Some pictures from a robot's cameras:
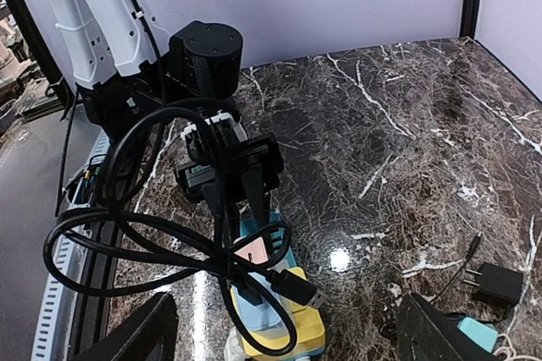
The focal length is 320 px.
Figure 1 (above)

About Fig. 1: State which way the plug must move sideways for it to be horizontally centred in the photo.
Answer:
Left
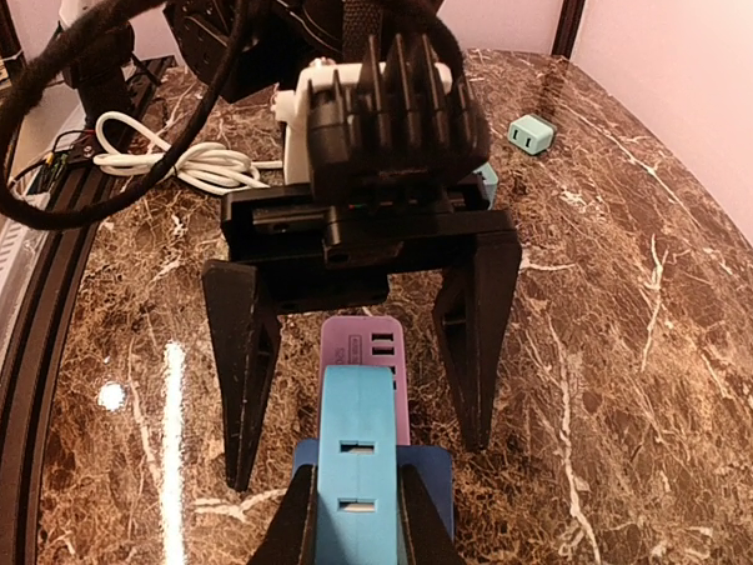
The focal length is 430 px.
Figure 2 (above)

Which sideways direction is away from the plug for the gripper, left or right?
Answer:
Left
